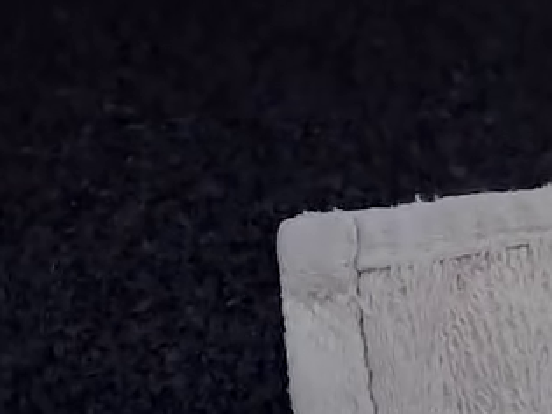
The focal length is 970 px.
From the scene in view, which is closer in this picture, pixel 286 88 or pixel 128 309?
pixel 128 309

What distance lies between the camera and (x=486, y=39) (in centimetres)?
18.9

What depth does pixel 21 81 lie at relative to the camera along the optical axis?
18.1 centimetres

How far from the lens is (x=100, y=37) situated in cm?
18.6

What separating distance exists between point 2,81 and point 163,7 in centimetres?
3.6

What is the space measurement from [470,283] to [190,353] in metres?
0.050

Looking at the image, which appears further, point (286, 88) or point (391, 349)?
point (286, 88)

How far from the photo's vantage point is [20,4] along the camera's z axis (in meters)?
0.189

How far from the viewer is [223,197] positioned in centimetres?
17.1

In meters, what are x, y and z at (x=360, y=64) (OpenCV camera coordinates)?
(0.016, -0.028, 0.185)

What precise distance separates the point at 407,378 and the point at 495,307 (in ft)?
0.067

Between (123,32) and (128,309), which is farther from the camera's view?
(123,32)

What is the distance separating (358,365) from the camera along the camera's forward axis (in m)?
0.156

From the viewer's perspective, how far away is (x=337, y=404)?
0.154 m

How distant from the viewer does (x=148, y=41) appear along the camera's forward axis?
185mm

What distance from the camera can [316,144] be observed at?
0.176 m

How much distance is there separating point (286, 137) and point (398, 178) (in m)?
0.022

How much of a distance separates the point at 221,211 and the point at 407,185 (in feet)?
0.111

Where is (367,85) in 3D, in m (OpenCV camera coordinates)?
(0.017, -0.023, 0.182)

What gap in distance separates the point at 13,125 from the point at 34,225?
22 mm

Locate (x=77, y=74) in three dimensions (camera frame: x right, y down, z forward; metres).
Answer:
(-0.038, -0.025, 0.182)
